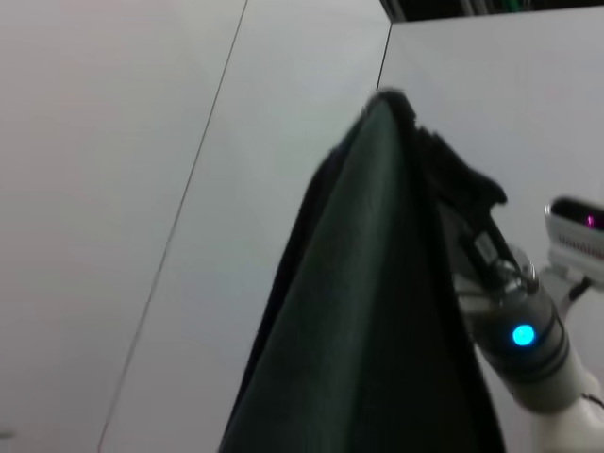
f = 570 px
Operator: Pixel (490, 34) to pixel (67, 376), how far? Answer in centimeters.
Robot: 96.7 cm
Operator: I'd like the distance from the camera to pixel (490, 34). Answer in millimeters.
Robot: 1111 mm
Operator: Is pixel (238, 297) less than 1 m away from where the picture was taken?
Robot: yes
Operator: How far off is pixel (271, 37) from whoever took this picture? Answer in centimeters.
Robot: 82.3 cm
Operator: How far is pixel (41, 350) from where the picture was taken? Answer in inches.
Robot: 19.6 in
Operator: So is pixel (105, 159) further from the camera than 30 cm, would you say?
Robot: yes
